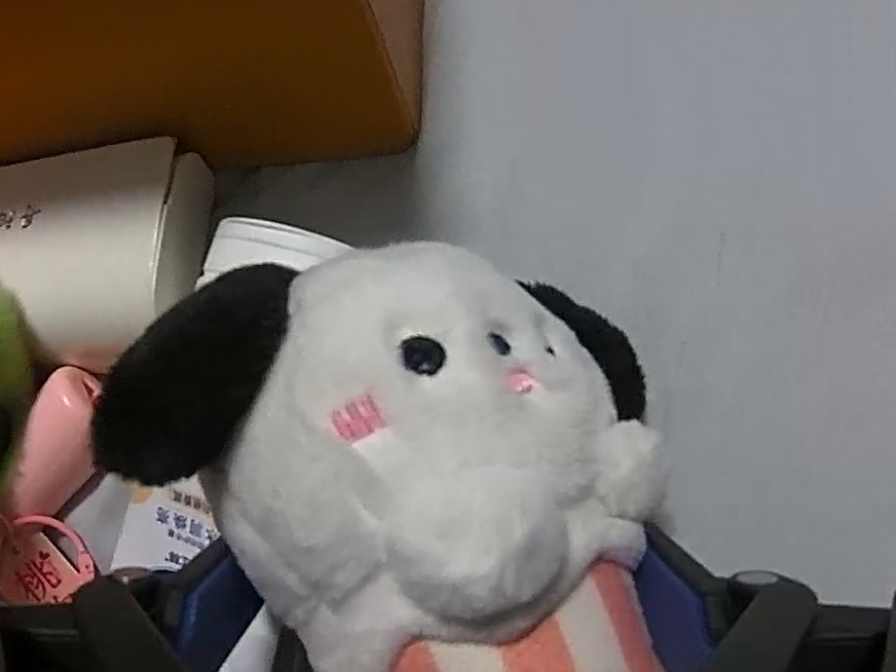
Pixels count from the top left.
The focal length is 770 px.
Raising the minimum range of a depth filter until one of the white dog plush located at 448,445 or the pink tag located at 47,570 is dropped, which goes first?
the white dog plush
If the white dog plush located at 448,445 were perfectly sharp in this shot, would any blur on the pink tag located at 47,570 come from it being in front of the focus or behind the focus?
behind the focus
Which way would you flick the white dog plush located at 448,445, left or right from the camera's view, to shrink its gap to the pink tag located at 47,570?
left
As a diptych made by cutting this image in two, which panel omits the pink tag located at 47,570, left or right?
right
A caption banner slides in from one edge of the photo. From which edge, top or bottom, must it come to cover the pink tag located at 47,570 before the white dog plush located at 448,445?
bottom
